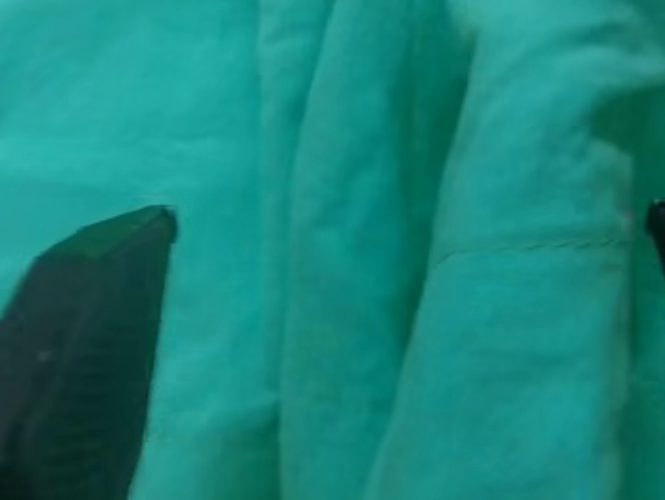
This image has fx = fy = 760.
Question: What's the distance to point (22, 159) from the camera position? Round it.
Answer: 0.16 m.

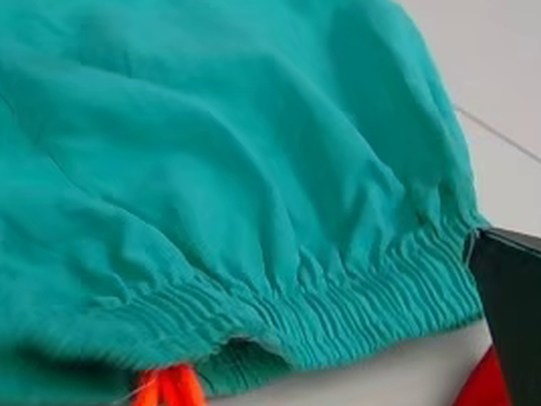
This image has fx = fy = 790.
Question: What's the distance to point (485, 134) from the camera position? Round it.
Answer: 0.38 m.

